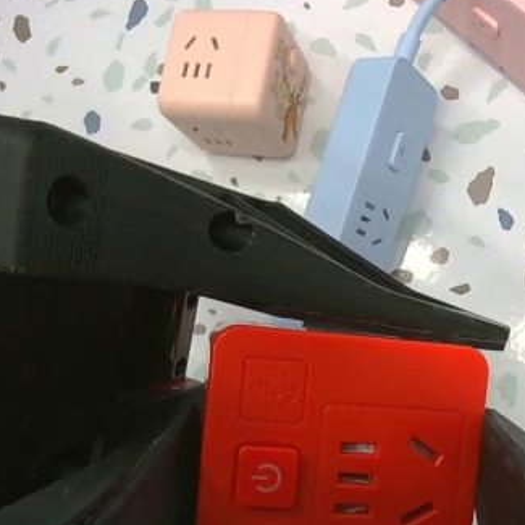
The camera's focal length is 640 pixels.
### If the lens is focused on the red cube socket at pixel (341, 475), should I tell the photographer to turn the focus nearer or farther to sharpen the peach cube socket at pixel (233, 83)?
Farther.

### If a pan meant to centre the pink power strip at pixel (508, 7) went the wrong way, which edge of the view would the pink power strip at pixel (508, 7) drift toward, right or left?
Right.

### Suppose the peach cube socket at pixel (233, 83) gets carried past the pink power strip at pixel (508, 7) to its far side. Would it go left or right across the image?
Right.

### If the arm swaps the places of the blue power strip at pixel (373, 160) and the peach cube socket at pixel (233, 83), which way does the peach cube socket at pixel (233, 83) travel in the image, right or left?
Right.

